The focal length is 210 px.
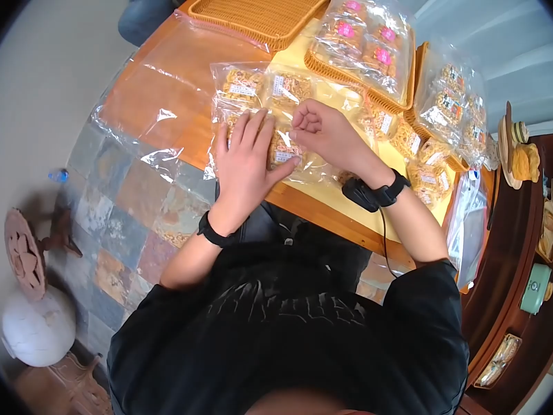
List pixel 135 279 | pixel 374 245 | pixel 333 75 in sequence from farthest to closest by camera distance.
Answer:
1. pixel 135 279
2. pixel 374 245
3. pixel 333 75

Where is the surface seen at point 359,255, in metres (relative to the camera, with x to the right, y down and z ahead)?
(0.237, 0.140, 0.569)

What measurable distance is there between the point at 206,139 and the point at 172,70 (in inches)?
7.51

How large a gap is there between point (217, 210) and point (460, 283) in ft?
2.33

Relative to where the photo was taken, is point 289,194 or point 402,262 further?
point 402,262

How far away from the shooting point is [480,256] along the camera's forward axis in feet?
1.49

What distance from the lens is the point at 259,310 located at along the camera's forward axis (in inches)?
10.76

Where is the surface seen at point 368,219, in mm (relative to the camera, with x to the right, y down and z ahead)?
(183, 24, 398)

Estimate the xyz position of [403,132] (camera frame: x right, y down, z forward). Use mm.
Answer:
(270, -160, 375)

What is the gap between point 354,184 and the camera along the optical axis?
31.6 centimetres

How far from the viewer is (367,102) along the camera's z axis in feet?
1.16

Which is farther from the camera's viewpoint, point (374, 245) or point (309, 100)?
point (374, 245)

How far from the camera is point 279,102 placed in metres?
0.35

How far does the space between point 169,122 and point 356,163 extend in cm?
32.4

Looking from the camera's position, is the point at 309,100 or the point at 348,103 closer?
the point at 309,100

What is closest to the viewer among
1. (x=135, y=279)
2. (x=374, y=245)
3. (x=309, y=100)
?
(x=309, y=100)

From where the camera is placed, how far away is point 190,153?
346 millimetres

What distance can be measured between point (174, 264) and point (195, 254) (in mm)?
54

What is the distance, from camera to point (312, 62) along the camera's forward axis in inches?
13.19

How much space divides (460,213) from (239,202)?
0.59m

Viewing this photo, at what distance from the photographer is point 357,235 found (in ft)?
1.30

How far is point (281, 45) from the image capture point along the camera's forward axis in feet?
1.10

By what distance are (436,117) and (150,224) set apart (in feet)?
4.15
